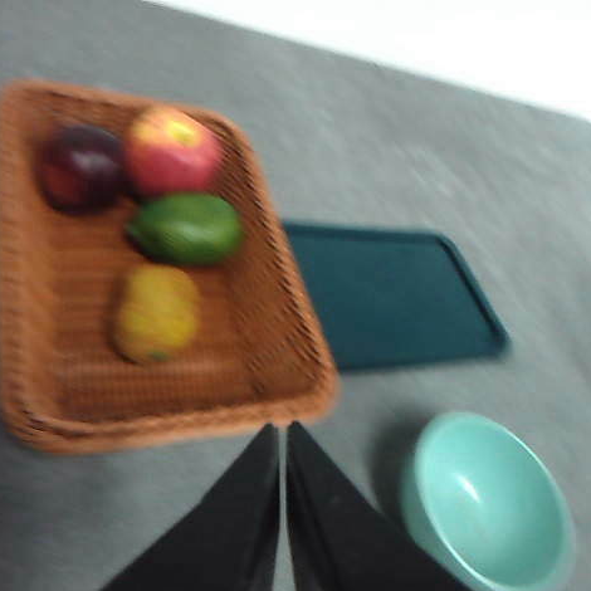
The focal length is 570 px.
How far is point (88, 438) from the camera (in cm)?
28.7
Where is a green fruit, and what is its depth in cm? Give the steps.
Location: (191, 229)
Edges: (127, 228), (240, 228)
Apparent span = 240 - 127 = 113 px
True span ≈ 8.2 cm
Distance from the camera = focal length × true span / apparent span = 570 × 8.2 / 113 = 41.4 cm
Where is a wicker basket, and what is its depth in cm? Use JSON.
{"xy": [255, 367], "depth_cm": 41.0}
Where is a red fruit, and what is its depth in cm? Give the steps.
Location: (82, 175)
Edges: (38, 171), (122, 163)
Apparent span = √((122 - 38)² + (171 - 163)²) = 84 px
True span ≈ 5.7 cm
Distance from the camera = focal length × true span / apparent span = 570 × 5.7 / 84 = 38.7 cm
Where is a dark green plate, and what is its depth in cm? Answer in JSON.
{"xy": [397, 298], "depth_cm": 54.4}
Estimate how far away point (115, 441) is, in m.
0.292
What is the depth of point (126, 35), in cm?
62.6
